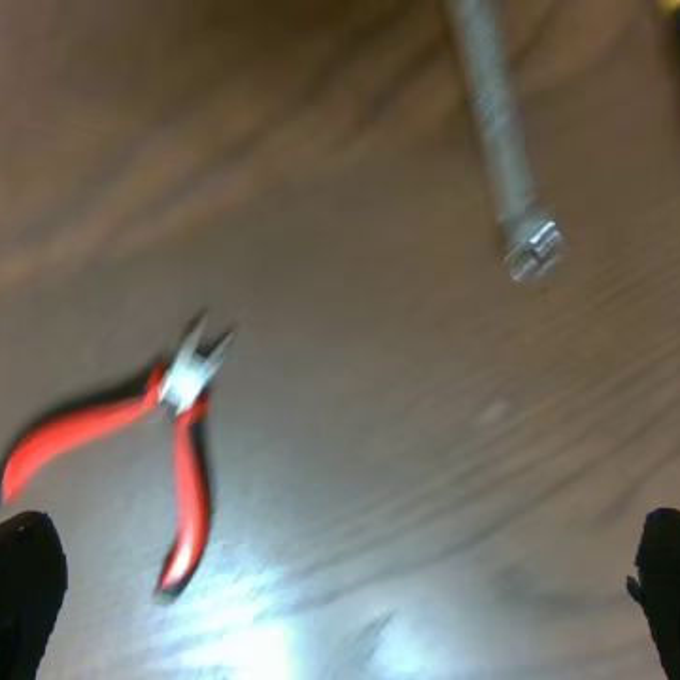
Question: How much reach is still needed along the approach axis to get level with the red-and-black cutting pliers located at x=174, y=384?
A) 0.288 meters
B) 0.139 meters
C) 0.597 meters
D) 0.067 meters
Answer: B

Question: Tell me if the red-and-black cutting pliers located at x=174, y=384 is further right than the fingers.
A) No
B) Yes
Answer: A

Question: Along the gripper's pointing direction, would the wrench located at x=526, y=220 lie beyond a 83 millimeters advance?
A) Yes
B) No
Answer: A

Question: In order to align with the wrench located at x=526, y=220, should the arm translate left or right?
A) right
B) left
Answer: A

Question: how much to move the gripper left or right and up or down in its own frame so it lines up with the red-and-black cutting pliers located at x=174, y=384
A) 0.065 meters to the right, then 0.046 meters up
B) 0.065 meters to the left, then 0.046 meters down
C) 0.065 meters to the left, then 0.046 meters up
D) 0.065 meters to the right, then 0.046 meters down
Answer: B

